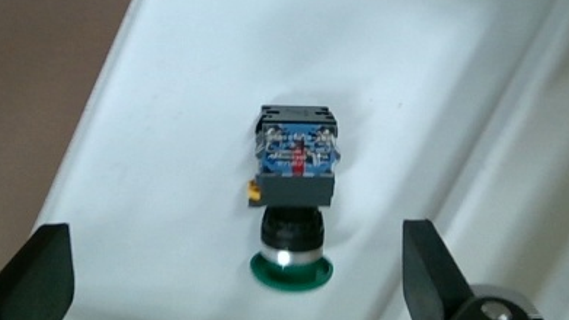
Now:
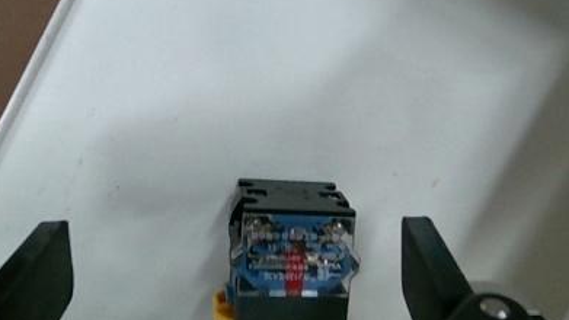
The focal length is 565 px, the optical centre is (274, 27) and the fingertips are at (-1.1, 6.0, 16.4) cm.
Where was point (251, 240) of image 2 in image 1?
[268, 141]
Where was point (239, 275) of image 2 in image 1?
[262, 164]
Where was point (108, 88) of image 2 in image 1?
[170, 47]
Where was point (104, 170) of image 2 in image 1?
[171, 103]
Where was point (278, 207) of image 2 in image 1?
[285, 119]
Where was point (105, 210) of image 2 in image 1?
[173, 127]
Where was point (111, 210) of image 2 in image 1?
[177, 127]
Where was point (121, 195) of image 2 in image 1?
[184, 117]
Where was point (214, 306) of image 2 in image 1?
[248, 187]
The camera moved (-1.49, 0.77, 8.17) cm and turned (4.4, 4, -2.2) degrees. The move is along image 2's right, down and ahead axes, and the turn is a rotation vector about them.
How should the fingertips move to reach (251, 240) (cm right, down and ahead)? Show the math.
Same point in image 1: (268, 141)
Lens distortion: small
Corrected for the turn = (268, 141) rotated by (-4.4, -4, 2.2) degrees = (223, 186)
Shift in y = 186 - 240 = -54 px
Pixels from centre = 186 - 27 = 159 px
Depth = (focal length * move down - pixels from centre * move ahead) / shift = (565 * 0.77 - 159 * 8.17) / (-54) = (435.05 - 1299.03) / (-54) = -863.98 / (-54) = 16.0 cm
Right of the camera = (x - centre x) * depth / focal length = (251 - 274) * 16.0 / 565 = -0.7 cm
Down from the camera = (y - centre y) * depth / focal length = (240 - 27) * 16.0 / 565 = 6.0 cm
Offset = (right, down, depth) - fingertips = (-0.7, 6.0, 16.0) - (-1.1, 6.0, 16.4) = (0.4, 0.0, -0.4) cm
Between the fingers? yes
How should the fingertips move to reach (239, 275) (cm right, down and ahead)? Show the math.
Same point in image 1: (262, 164)
Lens distortion: small
Corrected for the turn = (262, 164) rotated by (-4.4, -4, 2.2) degrees = (215, 210)
Shift in y = 210 - 275 = -65 px
Pixels from centre = 210 - 27 = 183 px
Depth = (focal length * move down - pixels from centre * move ahead) / shift = (565 * 0.77 - 183 * 8.17) / (-65) = (435.05 - 1495.11) / (-65) = -1060.06 / (-65) = 16.3 cm
Right of the camera = (x - centre x) * depth / focal length = (239 - 274) * 16.3 / 565 = -1.0 cm
Down from the camera = (y - centre y) * depth / focal length = (275 - 27) * 16.3 / 565 = 7.2 cm
Offset = (right, down, depth) - fingertips = (-1.0, 7.2, 16.3) - (-1.1, 6.0, 16.4) = (0.1, 1.2, -0.1) cm
Between the fingers? maybe
